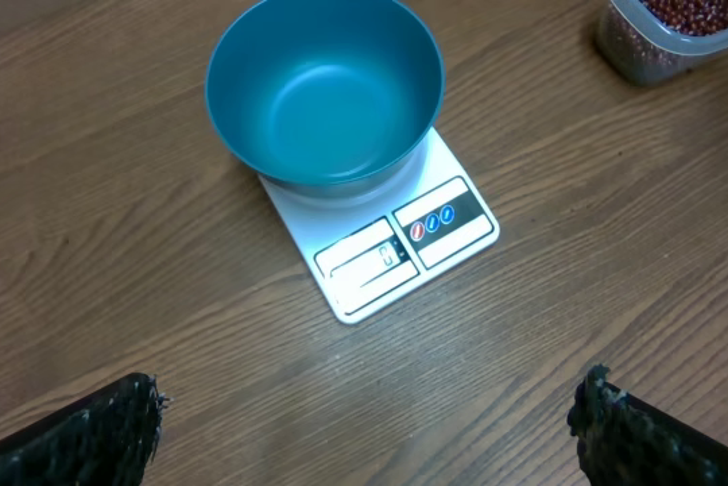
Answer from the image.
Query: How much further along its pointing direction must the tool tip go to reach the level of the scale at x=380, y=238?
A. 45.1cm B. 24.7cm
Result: B
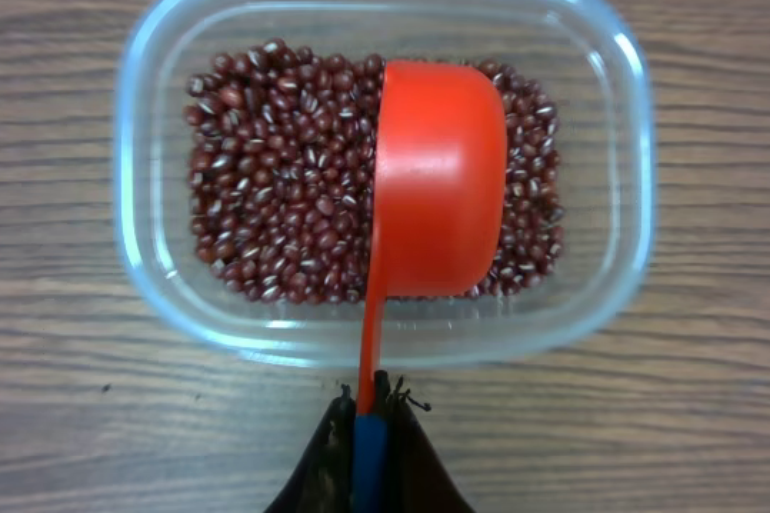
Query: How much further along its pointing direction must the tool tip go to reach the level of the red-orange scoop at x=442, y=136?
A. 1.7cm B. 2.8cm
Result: B
